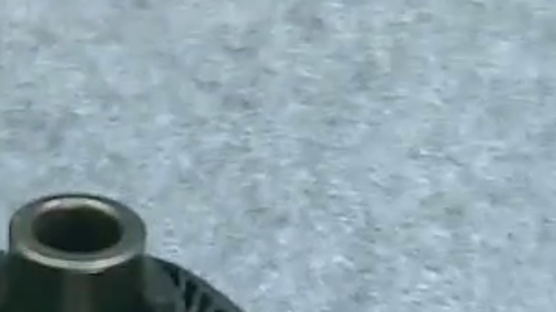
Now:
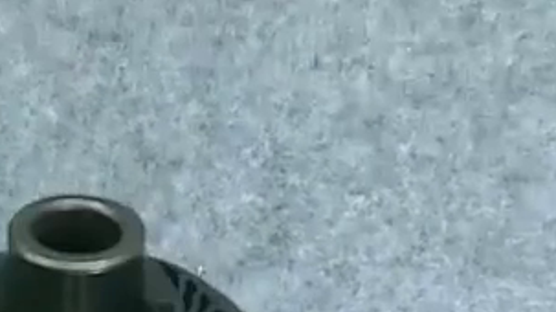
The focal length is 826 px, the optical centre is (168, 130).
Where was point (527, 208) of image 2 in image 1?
out of view
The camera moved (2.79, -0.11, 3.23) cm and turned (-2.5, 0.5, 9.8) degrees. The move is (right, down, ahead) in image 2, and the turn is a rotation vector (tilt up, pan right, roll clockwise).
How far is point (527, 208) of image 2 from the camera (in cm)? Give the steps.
Match in image 1: out of view, so can't triangulate
Depth ≈ 17.3 cm
